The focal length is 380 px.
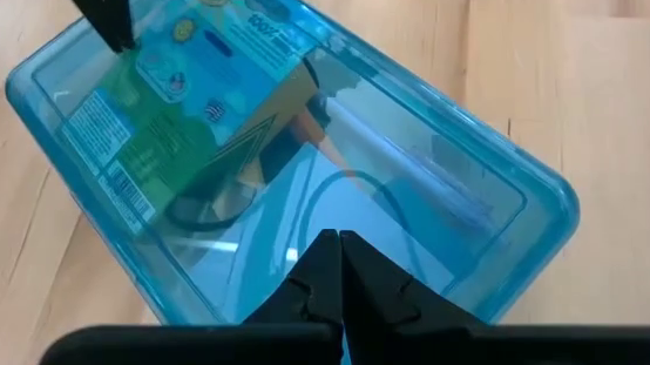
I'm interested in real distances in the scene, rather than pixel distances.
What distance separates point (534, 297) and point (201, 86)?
15.8 centimetres

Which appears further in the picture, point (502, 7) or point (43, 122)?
point (502, 7)

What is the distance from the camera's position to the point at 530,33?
202mm

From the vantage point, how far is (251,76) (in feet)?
0.48

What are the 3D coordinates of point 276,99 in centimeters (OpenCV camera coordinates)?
(-1.9, -3.2, 14.6)

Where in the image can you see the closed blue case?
(284, 167)

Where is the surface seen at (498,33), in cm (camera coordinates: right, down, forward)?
(9.1, -7.9, 20.4)

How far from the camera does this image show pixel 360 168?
0.516ft

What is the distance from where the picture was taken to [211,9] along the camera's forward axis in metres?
0.16

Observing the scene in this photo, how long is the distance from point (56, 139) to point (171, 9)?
0.07 metres

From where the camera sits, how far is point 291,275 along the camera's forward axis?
7.6cm

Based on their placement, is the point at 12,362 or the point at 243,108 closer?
the point at 243,108

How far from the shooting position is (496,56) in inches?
7.82

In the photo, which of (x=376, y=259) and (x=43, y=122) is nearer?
(x=376, y=259)

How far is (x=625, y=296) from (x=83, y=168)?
219mm

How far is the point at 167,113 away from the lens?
14.9 centimetres

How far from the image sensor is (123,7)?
134mm

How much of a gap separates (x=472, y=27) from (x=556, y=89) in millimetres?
54
